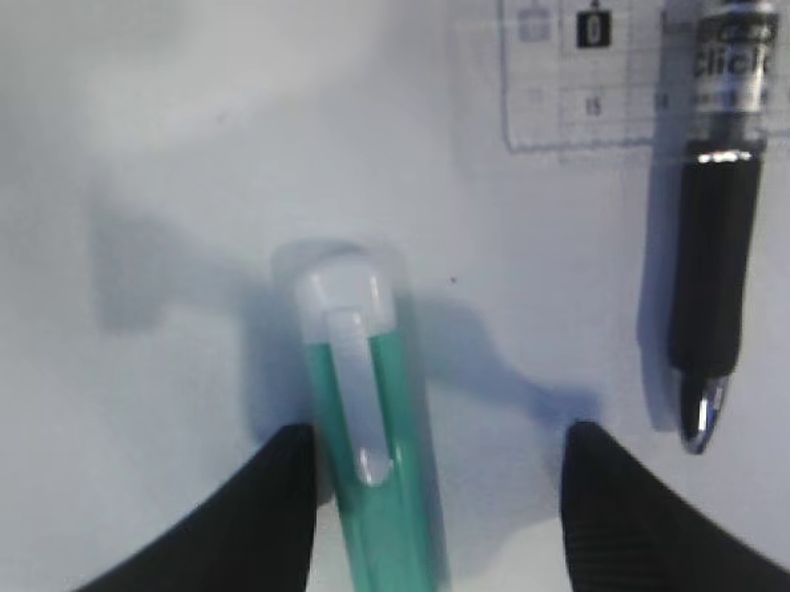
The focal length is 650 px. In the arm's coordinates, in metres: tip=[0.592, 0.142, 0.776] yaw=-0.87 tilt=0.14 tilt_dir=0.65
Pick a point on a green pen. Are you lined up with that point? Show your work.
Green pen: at (381, 491)
Spot straight below the gripper: (438, 470)
Offset right in the picture ≈ -0.010 m
Offset up in the picture ≈ 0.001 m
Picture right, in the arm's axes = (cos(yaw), sin(yaw)) = (cos(-0.87), sin(-0.87)) = (0.645, -0.764)
Picture up, in the arm's axes = (-sin(yaw), cos(yaw)) = (0.764, 0.645)
Move = offset right × picture right + offset up × picture up = -0.010 × (0.645, -0.764) + 0.001 × (0.764, 0.645) = (-0.006, 0.008) m
New position = tip + move = (0.592, 0.142) + (-0.006, 0.008) = (0.586, 0.150) m
Distance to move = √((-0.006)² + 0.008²) = 0.010 m
Lined up (within 0.02 m)? 0.010 < 0.02, so yes
